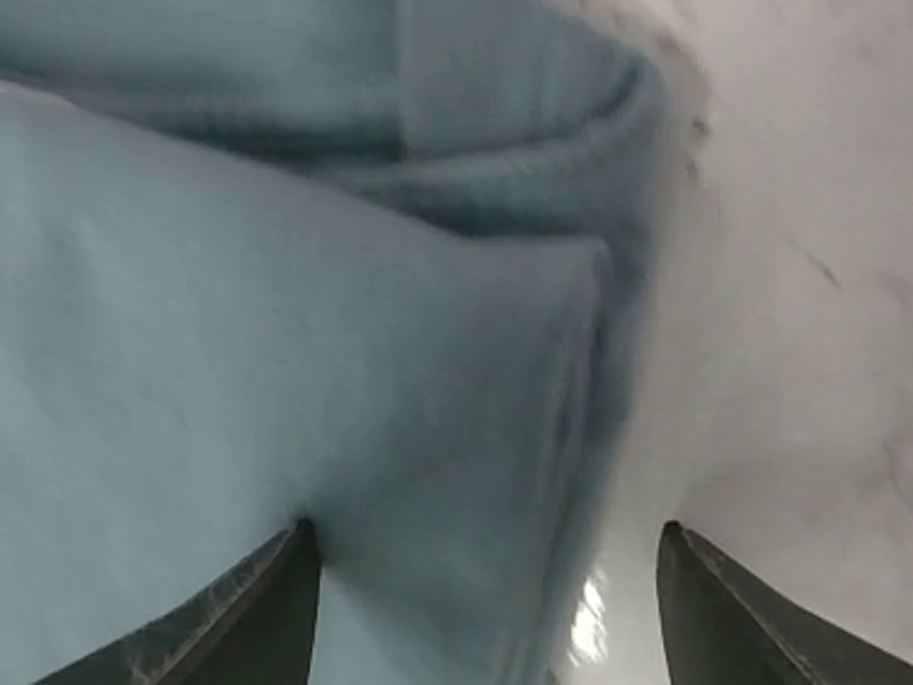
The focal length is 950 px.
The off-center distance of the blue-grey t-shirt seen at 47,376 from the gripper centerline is 0.08 meters to the left.
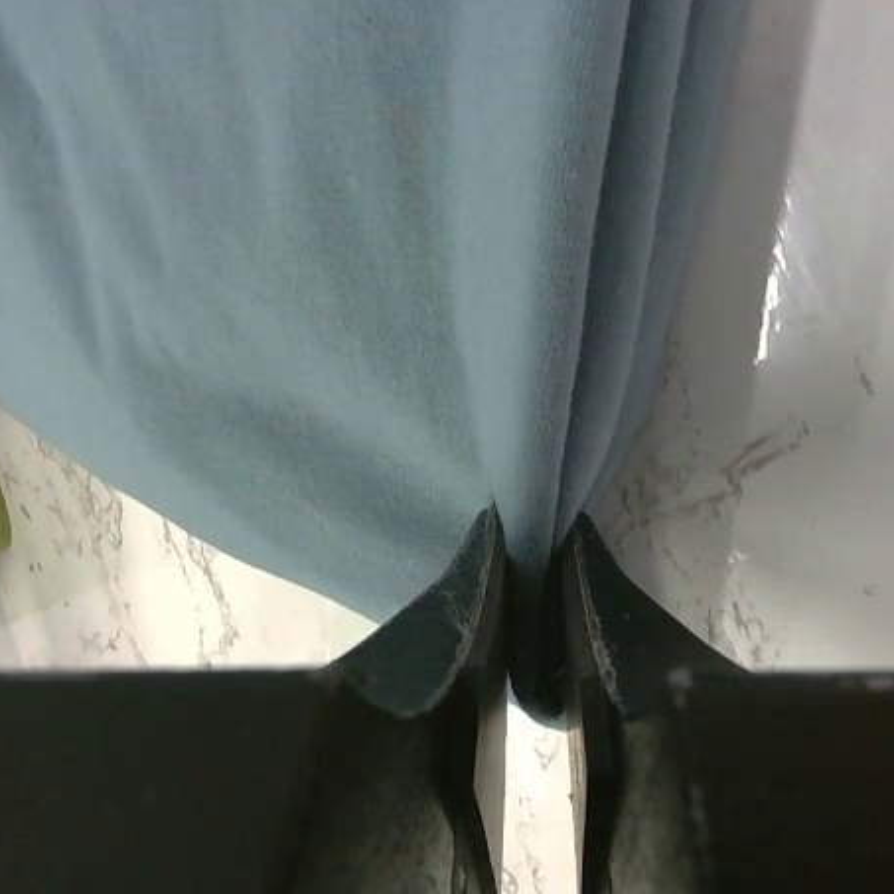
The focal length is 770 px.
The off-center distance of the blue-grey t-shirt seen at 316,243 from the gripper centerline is 0.05 meters to the left.
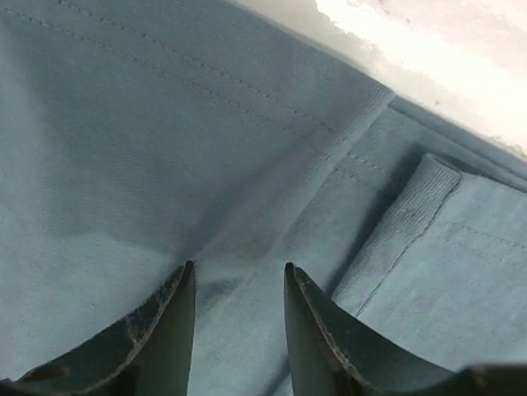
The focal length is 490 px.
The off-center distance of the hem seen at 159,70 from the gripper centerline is 0.02 meters to the left.
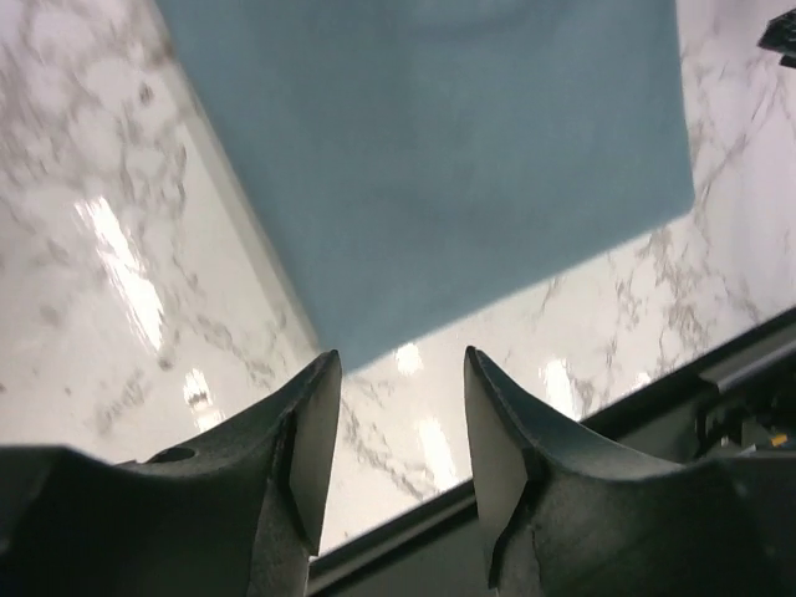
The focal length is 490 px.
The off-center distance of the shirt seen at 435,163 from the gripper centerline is 0.02 meters to the right.
